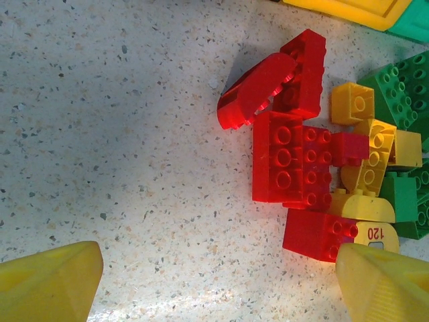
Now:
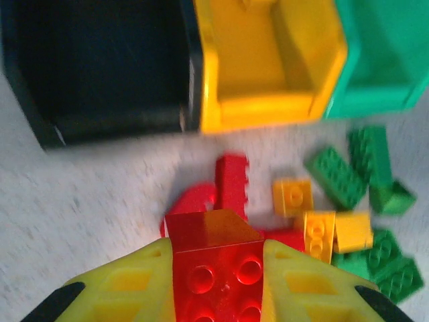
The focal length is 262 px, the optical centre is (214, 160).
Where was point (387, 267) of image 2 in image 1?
[425, 194]
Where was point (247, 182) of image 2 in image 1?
[323, 70]
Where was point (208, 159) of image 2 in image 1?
[272, 45]
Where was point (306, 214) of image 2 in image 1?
[372, 120]
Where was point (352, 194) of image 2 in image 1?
[405, 117]
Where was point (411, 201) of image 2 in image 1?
out of view
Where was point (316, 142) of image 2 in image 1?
[369, 62]
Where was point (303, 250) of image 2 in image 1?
[367, 155]
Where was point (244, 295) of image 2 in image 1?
moved
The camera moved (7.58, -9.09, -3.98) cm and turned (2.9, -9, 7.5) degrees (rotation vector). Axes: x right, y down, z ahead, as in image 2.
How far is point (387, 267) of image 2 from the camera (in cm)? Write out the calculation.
Same point in image 1: (425, 194)
Lens distortion: small
Corrected for the turn = (425, 194) rotated by (-2.9, 9, -7.5) degrees = (509, 179)
Parallax in x = 509 - 387 = 122 px
Pixels from centre = 509 - 214 = 295 px
Depth = (focal length * move right - pixels from centre * move ahead) / parallax = (262 * 7.58 - 295 * (-3.98)) / 122 = (1985.96 - (-1174.1)) / 122 = 3160.06 / 122 = 25.9 cm
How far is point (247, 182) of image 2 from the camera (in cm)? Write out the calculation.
Same point in image 1: (323, 70)
Lens distortion: small
Corrected for the turn = (323, 70) rotated by (-2.9, 9, -7.5) degrees = (359, 61)
Parallax in y = 61 - 182 = -121 px
Pixels from centre = 61 - 160 = -99 px
Depth = (focal length * move down - pixels from centre * move ahead) / parallax = (262 * (-9.09) - (-99) * (-3.98)) / (-121) = (-2381.58 - 394.02) / (-121) = -2775.6 / (-121) = 22.9 cm
